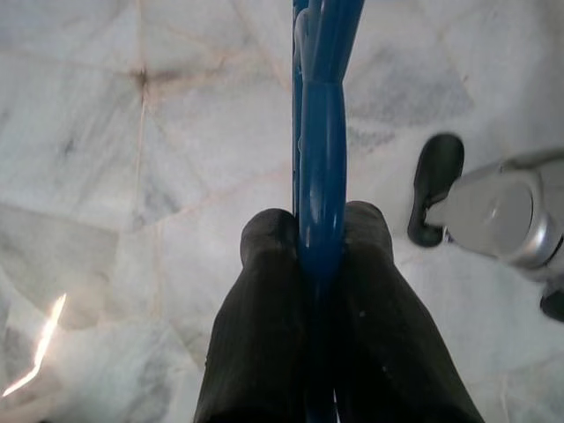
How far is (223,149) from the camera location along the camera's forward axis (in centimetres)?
66.3

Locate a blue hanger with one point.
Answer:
(323, 132)

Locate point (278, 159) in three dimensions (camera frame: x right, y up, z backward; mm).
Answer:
(-7, 98, -641)

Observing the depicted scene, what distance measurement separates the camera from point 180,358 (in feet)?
2.44

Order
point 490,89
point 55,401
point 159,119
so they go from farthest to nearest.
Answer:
point 55,401, point 159,119, point 490,89

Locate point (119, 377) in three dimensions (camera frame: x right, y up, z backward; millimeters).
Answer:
(-360, -359, -775)

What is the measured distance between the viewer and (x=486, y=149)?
600 mm

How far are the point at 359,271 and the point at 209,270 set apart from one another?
2.178 ft

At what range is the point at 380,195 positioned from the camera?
638mm

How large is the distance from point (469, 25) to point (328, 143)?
2.087 feet

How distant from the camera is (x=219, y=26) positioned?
2.047 feet

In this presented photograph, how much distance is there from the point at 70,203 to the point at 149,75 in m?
0.31

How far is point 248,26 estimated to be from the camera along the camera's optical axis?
61.5 cm

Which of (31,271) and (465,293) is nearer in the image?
(465,293)

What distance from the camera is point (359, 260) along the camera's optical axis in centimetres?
6.9

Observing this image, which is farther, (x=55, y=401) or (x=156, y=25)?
(x=55, y=401)

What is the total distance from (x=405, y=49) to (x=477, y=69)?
0.12 meters

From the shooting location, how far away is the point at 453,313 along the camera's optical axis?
0.65 metres
